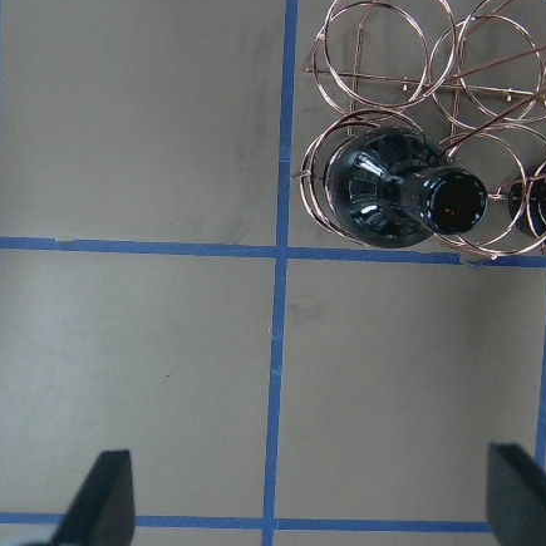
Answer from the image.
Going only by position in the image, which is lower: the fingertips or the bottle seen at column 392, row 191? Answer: In the image, the fingertips appear lower than the bottle seen at column 392, row 191.
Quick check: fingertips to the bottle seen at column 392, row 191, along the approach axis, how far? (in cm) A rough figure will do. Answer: The bottle seen at column 392, row 191 is 15cm ahead.
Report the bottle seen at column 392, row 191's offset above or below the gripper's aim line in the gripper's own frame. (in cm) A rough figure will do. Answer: Move 7cm up.
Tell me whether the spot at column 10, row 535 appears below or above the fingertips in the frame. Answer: In the frame, the spot at column 10, row 535 is below the fingertips.
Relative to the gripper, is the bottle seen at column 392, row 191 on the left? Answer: No
